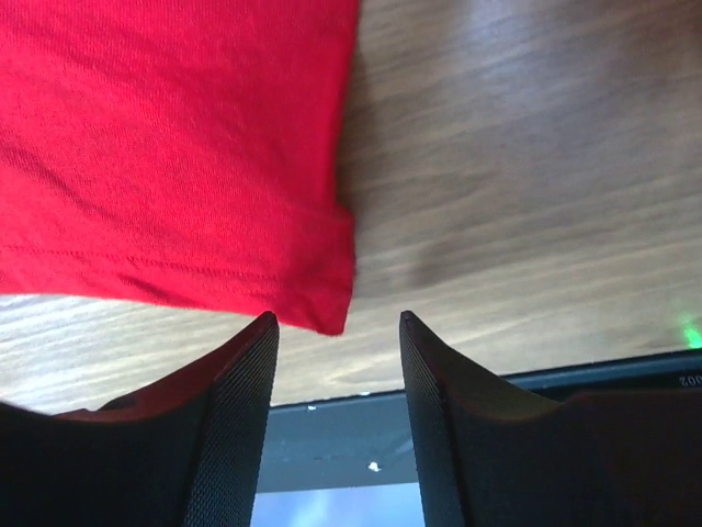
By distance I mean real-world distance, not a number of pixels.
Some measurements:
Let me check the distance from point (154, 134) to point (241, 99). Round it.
3 centimeters
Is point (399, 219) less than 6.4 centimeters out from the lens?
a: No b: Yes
a
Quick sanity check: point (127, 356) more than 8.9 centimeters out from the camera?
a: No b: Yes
b
